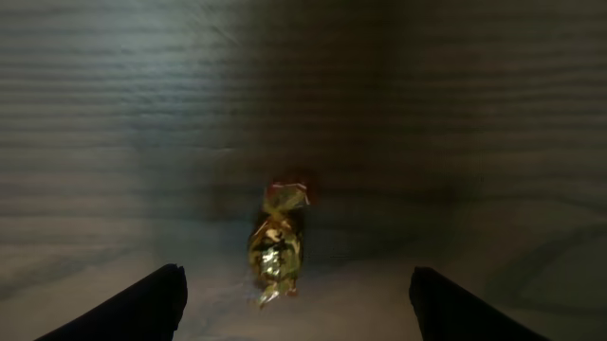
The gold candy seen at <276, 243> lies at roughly 4.4 in from the camera.
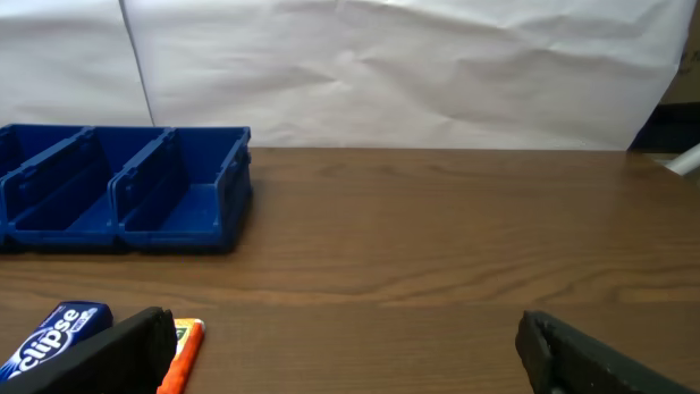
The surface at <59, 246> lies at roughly 14.3 in from the camera.
